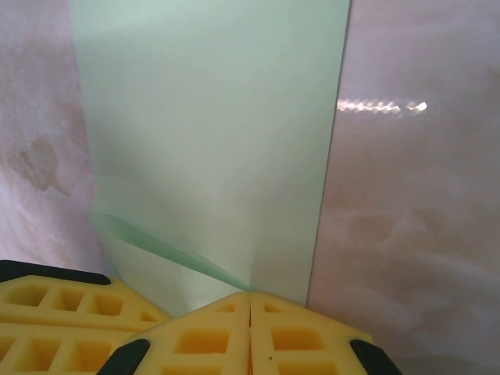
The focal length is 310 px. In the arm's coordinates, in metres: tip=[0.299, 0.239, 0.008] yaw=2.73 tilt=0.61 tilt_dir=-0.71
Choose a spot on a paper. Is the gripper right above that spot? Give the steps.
Paper: at (211, 95)
Where the gripper would land: (252, 306)
Offset right in the image ≈ -0.010 m
Offset up in the image ≈ 0.061 m
Image right, in the arm's axes = (cos(yaw), sin(yaw)) = (cos(2.73), sin(2.73)) = (-0.916, 0.400)
Image up, in the arm's axes = (-sin(yaw), cos(yaw)) = (-0.400, -0.916)
Move = offset right × image right + offset up × image up = -0.010 × (-0.916, 0.400) + 0.061 × (-0.400, -0.916) = (-0.015, -0.060) m
New position = tip + move = (0.299, 0.239) + (-0.015, -0.060) = (0.284, 0.179) m
Distance to move = √((-0.015)² + (-0.060)²) = 0.062 m
Lined up (within 0.02 m)? 0.062 ≥ 0.02, so no
